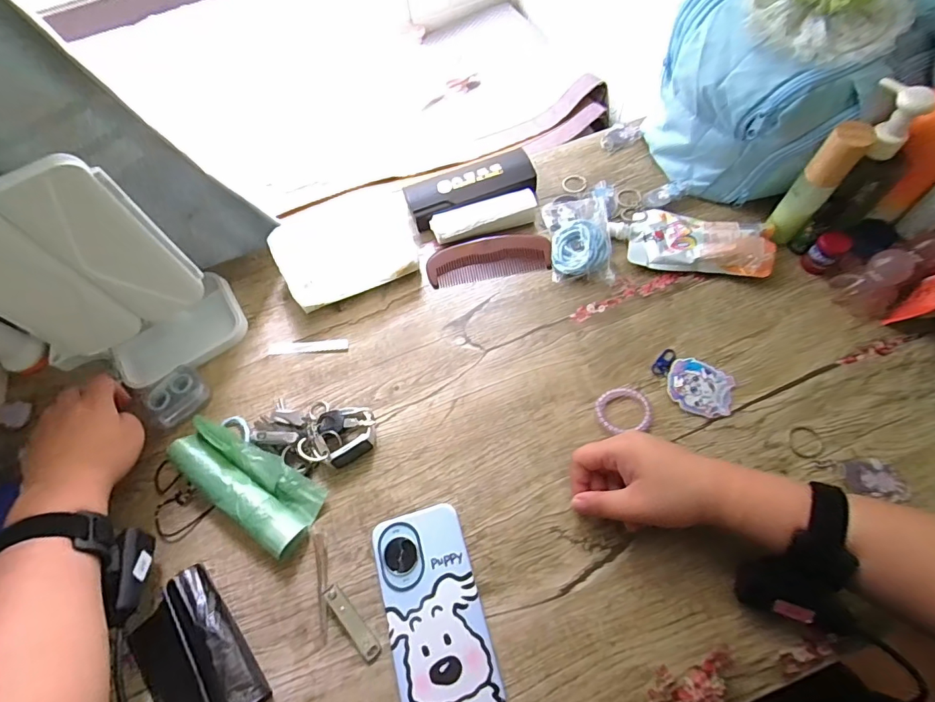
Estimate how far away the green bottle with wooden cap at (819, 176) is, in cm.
46.3
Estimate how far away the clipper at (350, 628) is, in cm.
39.0
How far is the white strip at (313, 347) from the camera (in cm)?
51.2
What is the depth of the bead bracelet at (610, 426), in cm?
45.2
